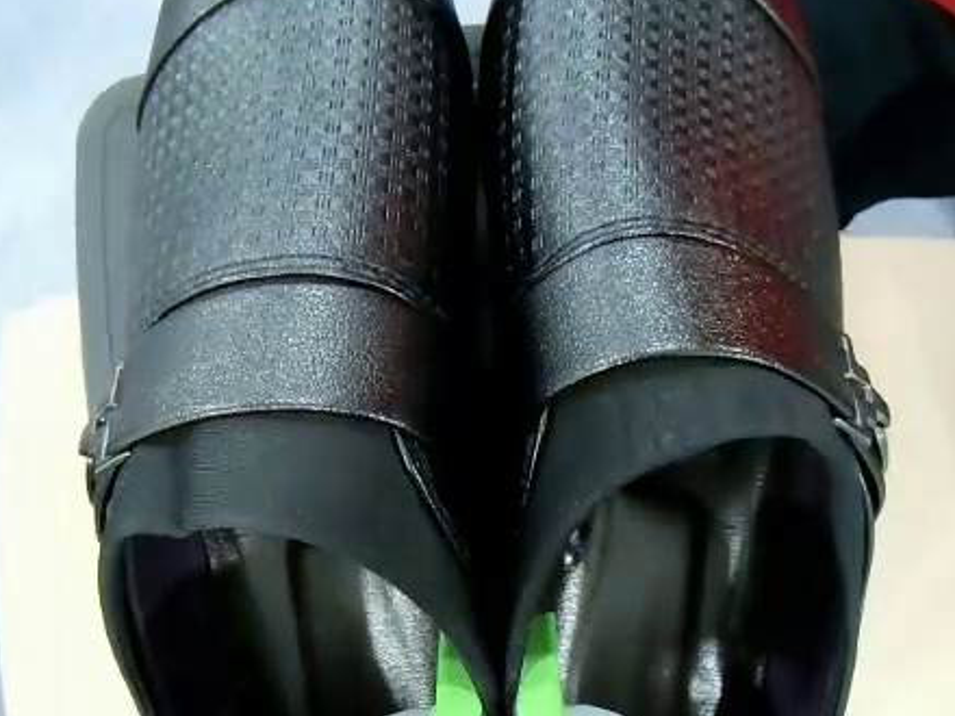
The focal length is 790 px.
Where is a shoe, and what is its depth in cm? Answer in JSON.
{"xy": [706, 417], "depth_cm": 10.9}
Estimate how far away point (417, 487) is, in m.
0.116
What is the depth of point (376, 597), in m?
0.142
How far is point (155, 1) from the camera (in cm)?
136.5
